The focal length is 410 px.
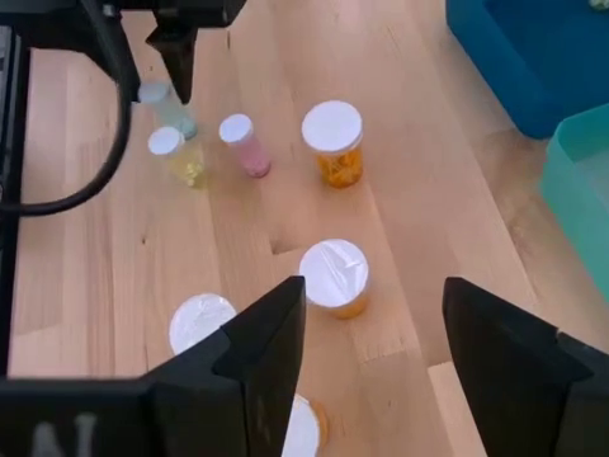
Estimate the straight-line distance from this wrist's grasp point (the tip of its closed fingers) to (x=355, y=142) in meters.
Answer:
0.212

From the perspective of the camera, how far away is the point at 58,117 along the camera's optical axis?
45.8 centimetres

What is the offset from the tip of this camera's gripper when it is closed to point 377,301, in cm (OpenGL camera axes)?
(3.7, -3.8, -21.0)

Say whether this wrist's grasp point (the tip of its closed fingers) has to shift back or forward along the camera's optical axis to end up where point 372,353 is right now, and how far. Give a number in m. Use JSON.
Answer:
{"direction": "forward", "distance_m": 0.196}

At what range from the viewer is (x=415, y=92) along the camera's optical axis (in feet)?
1.258

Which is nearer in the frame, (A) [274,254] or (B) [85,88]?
(A) [274,254]

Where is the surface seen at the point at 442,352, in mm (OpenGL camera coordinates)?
(101, -90, -294)

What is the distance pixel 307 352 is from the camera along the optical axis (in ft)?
1.030

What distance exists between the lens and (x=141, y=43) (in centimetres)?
47.7

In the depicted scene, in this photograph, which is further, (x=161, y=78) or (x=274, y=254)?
(x=161, y=78)

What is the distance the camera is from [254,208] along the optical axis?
1.211 feet

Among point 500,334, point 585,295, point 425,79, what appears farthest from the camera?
point 425,79

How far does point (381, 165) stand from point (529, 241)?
0.137 m

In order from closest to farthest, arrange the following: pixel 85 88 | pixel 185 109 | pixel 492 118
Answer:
pixel 492 118 → pixel 185 109 → pixel 85 88

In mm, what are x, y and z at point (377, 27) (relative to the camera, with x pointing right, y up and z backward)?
(76, 208, -421)

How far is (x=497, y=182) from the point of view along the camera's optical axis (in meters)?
0.334

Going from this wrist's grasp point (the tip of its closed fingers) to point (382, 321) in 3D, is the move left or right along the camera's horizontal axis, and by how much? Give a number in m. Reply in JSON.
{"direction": "right", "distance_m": 0.040}

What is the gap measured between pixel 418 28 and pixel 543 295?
0.286 metres

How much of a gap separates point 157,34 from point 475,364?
0.310 m

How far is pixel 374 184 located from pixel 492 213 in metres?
0.101

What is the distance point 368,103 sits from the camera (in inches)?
15.30

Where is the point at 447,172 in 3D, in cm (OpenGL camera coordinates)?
(12.3, 4.9, -34.7)

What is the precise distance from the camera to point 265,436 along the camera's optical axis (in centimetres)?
7.2

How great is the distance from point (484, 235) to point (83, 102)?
1.403 feet

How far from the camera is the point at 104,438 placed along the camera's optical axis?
38 millimetres

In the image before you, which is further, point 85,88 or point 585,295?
point 85,88

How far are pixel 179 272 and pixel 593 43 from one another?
431mm
